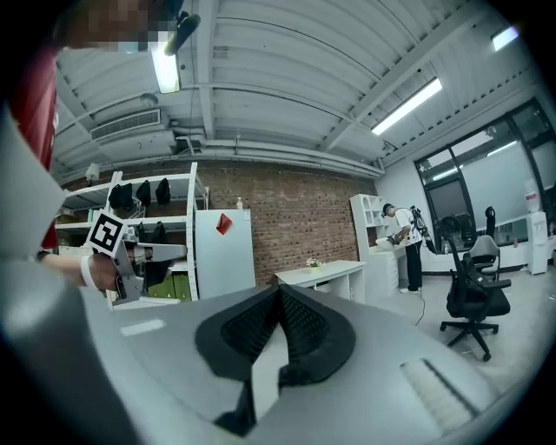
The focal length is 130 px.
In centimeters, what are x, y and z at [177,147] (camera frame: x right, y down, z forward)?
(-157.9, -111.8, 155.2)

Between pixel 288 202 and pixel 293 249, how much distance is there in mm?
741

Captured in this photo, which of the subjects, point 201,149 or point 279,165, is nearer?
point 201,149

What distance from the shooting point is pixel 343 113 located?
4.979ft

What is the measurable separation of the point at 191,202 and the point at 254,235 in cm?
95.8

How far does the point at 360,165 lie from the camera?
2279mm

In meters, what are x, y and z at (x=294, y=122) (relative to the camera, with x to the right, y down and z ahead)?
(0.217, -1.491, 1.718)

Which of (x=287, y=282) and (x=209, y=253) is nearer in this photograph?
(x=209, y=253)

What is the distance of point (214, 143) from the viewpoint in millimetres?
1457

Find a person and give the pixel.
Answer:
(409, 245)

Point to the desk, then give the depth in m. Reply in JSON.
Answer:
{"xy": [326, 273], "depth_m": 1.447}

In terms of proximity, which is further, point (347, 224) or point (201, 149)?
point (347, 224)

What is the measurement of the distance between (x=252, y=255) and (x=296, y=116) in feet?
6.402

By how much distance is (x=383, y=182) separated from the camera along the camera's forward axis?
2742 millimetres

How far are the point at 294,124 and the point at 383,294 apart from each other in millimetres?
3129

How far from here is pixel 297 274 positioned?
1.591 metres

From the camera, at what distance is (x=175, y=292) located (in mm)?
1015

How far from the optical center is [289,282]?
1295 mm

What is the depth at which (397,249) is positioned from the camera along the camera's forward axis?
184.7 centimetres
